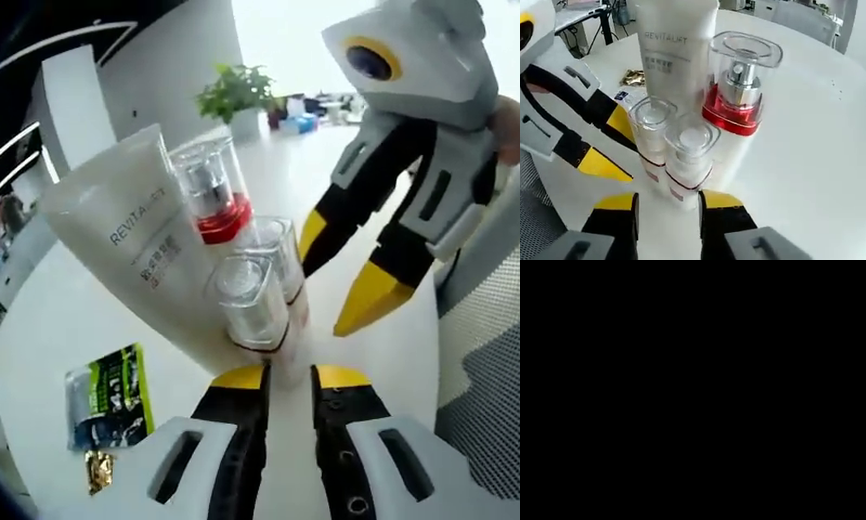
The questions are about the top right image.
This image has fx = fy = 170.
Q1. Give me the range from the camera to the tube @ (671, 50).
A1. It's about 9.6 centimetres away.

Q2. I'd like the distance from the camera to point (675, 128).
A2. Around 10.3 centimetres.

Q3. Need depth of point (679, 11) from the camera.
A3. Somewhere near 7.9 centimetres.

Q4. Estimate the camera's range to point (670, 238).
A4. Estimated at 15.7 centimetres.

Q5. Measure the straight-line distance from point (675, 128) to the tube @ (671, 50).
A5. Straight line: 4.8 centimetres.

